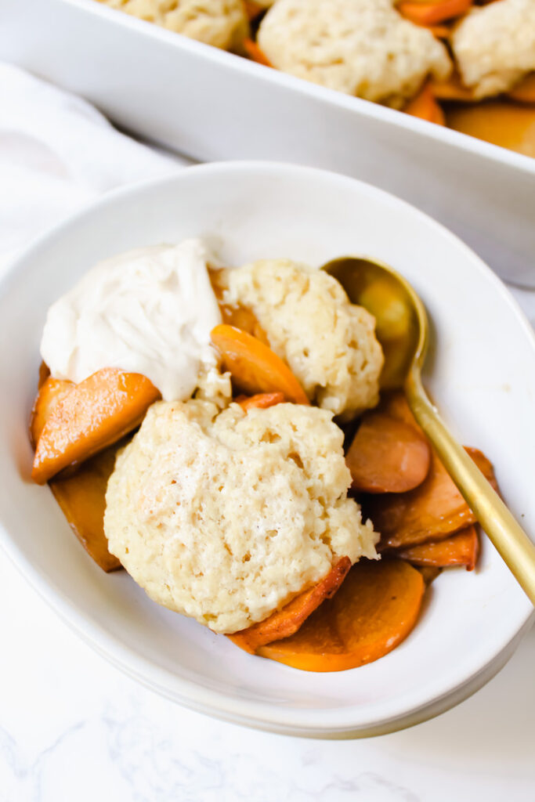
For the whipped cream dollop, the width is 6.2 centimetres.
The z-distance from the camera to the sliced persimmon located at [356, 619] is 35.9 centimetres.
